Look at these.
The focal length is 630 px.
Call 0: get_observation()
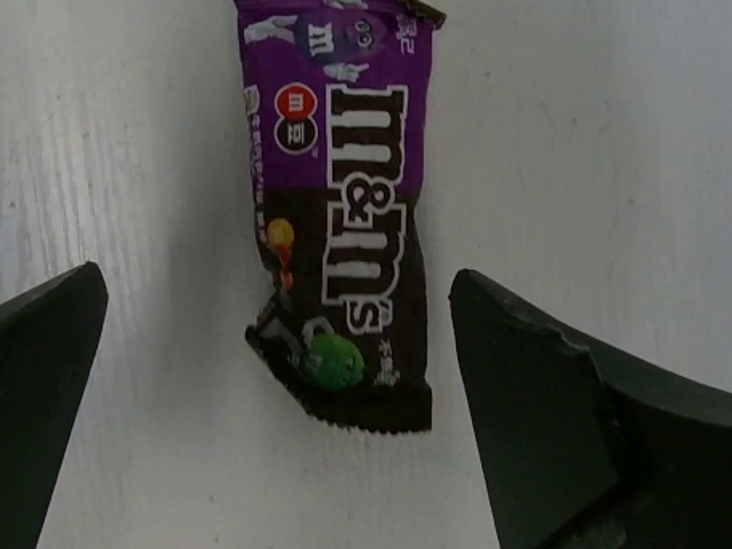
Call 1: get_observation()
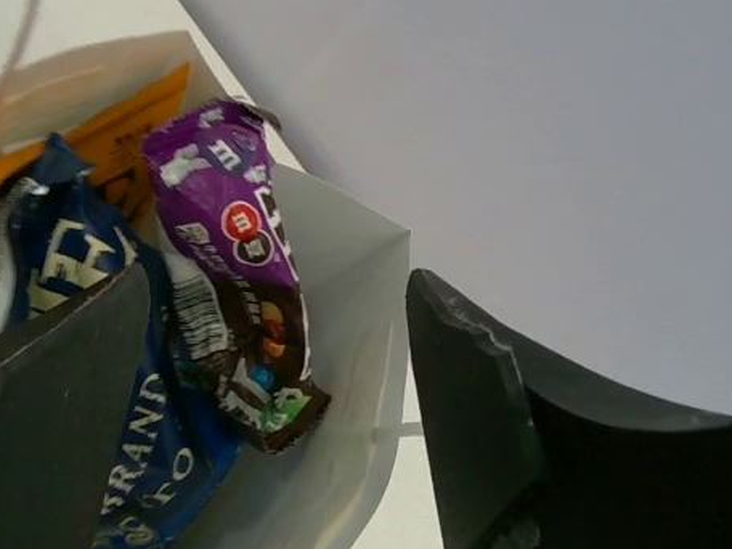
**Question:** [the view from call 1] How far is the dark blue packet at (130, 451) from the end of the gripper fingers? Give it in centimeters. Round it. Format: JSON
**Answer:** {"result_cm": 7}

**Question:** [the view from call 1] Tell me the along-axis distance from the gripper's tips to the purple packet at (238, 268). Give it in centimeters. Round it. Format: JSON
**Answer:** {"result_cm": 2}

